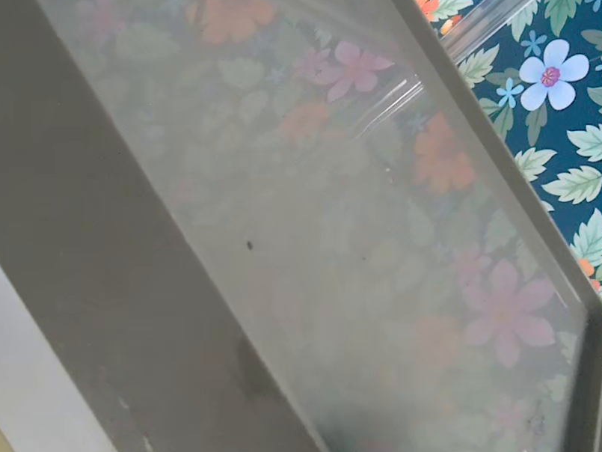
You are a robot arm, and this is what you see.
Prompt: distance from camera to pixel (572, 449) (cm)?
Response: ~16.2 cm

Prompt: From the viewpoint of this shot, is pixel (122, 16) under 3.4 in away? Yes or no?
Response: no

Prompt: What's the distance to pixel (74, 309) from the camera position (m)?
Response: ~0.122 m

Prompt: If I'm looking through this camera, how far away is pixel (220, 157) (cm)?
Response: ~11.9 cm

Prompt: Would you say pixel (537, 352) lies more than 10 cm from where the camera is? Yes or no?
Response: yes

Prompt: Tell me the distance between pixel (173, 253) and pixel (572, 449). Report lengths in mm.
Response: ~148 mm

